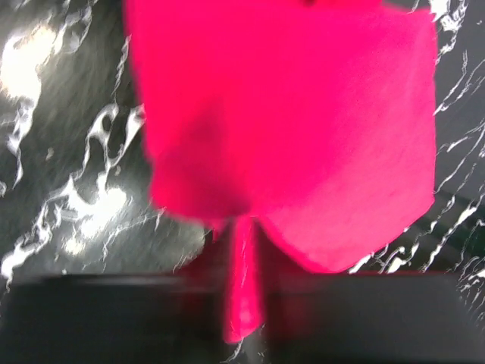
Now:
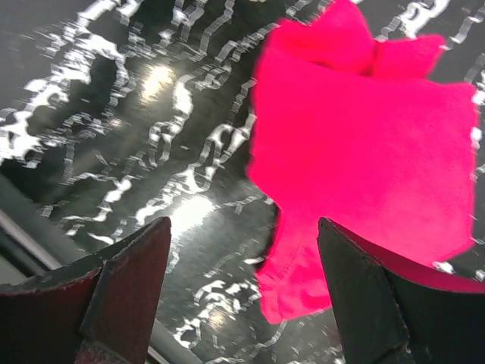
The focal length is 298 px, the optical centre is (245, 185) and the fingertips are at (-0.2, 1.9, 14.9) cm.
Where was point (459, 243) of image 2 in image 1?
[425, 208]
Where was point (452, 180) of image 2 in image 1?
[417, 140]
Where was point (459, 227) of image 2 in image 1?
[426, 191]
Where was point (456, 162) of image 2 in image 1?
[417, 116]
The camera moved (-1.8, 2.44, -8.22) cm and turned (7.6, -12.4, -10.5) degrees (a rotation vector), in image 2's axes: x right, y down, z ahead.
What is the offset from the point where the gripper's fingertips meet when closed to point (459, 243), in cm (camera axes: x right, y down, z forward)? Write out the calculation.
Same point in image 1: (425, 208)
Lens distortion: small
With the camera's turn undone = (425, 208) rotated by (-7.6, 12.4, 10.5) degrees = (522, 303)
Parallax in x = 522 - 459 = 63 px
Pixels from centre = 522 - 245 = 277 px
Depth = (focal length * move right - pixels from centre * move ahead) / parallax = (298 * (-1.8) - 277 * (-8.22)) / 63 = (-536.4 - (-2276.94)) / 63 = 1740.54 / 63 = 27.6 cm
Right of the camera: about 20.1 cm
Down from the camera: about 5.5 cm
From the fingertips = (right, down, depth) - fingertips = (20.1, 5.5, 27.6) - (-0.2, 1.9, 14.9) = (20.3, 3.6, 12.7) cm
Between the fingers? no
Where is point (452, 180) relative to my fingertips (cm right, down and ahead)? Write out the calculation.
Same point in image 1: (417, 140)
Lens distortion: small
With the camera's turn undone = (417, 140) rotated by (-7.6, 12.4, 10.5) degrees = (518, 219)
Parallax in x = 518 - 452 = 66 px
Pixels from centre = 518 - 245 = 273 px
Depth = (focal length * move right - pixels from centre * move ahead) / parallax = (298 * (-1.8) - 273 * (-8.22)) / 66 = (-536.4 - (-2244.06)) / 66 = 1707.66 / 66 = 25.9 cm
Right of the camera: about 18.3 cm
Down from the camera: about -0.4 cm
From the fingertips = (right, down, depth) - fingertips = (18.3, -0.4, 25.9) - (-0.2, 1.9, 14.9) = (18.5, -2.3, 11.0) cm
Between the fingers? no
